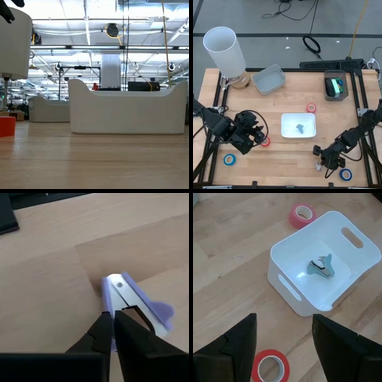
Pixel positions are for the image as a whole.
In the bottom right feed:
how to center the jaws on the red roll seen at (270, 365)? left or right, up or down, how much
0.6 cm left, then 16.4 cm down
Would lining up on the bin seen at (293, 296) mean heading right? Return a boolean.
true
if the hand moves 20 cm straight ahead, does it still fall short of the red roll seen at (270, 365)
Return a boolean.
false
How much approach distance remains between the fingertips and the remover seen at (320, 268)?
25.8 cm
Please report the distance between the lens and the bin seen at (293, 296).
29.1 cm
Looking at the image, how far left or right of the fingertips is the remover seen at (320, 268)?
10.1 cm right
